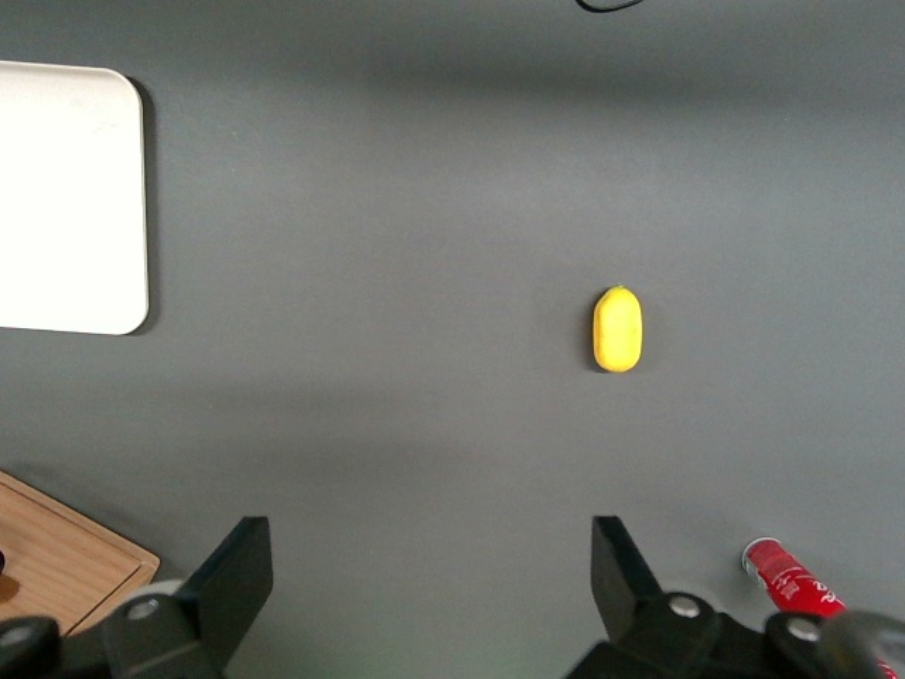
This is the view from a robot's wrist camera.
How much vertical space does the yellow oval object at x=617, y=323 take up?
Approx. 4.8 cm.
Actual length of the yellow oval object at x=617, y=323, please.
Approx. 8.5 cm.
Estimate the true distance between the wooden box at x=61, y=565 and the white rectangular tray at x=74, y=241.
Approx. 33.8 cm.
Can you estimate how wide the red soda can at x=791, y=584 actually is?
Approx. 4.9 cm.
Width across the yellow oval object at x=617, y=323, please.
Approx. 4.7 cm.
